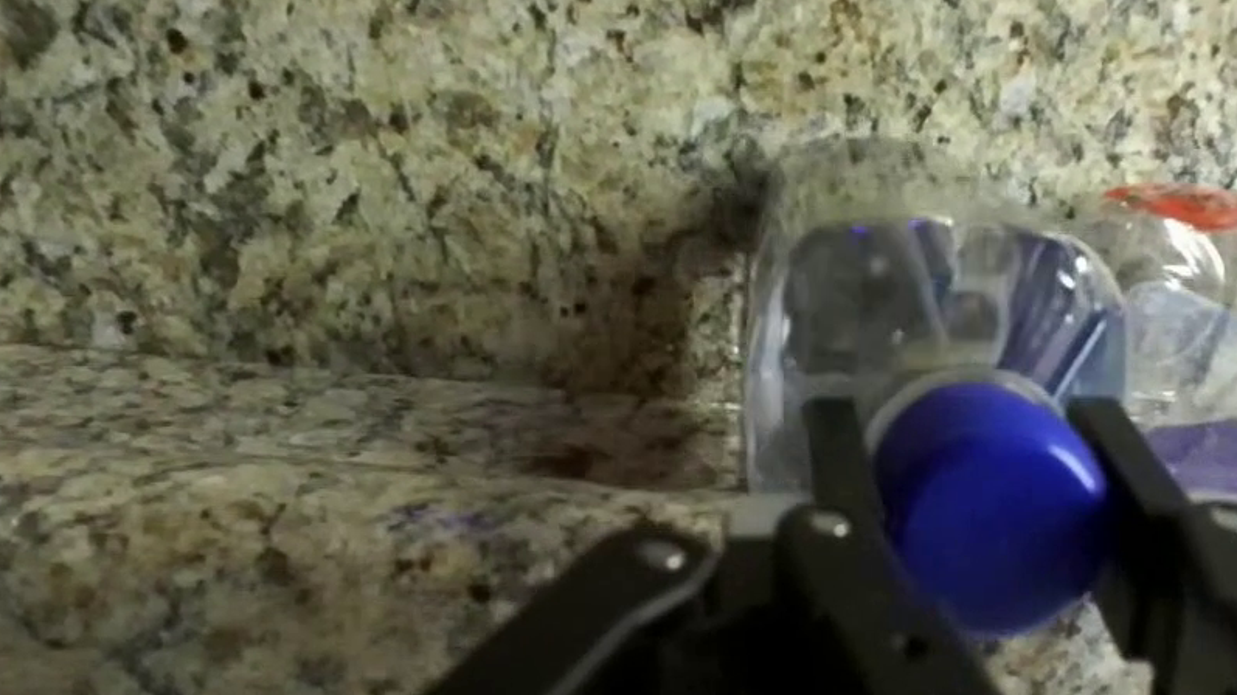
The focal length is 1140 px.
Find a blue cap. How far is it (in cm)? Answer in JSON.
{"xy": [989, 480], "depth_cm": 14.2}
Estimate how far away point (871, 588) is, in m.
0.110
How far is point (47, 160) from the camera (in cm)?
28.8
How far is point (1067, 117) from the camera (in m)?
0.308
